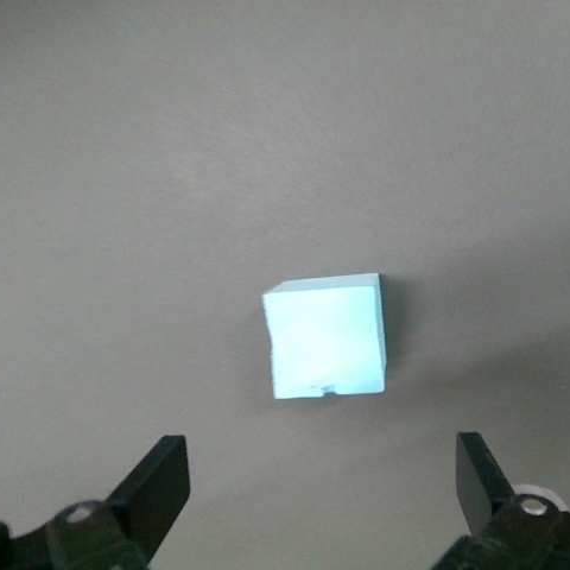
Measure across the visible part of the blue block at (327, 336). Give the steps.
Actual span ≈ 5.9 cm
Opposite edges: (272, 341), (382, 332)
Span in the image = √((382 − 272)² + (341 − 332)²) = 110 px
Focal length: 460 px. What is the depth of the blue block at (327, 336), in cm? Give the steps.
Depth = focal length × actual span ÷ span in the image = 460 × 5.9 ÷ 110 = 24.7 cm
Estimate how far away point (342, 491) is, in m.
0.320
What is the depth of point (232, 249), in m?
0.305
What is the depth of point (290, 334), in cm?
24.6
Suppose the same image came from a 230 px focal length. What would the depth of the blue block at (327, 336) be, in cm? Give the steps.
Depth = focal length × actual span ÷ span in the image = 230 × 5.9 ÷ 110 = 12.3 cm
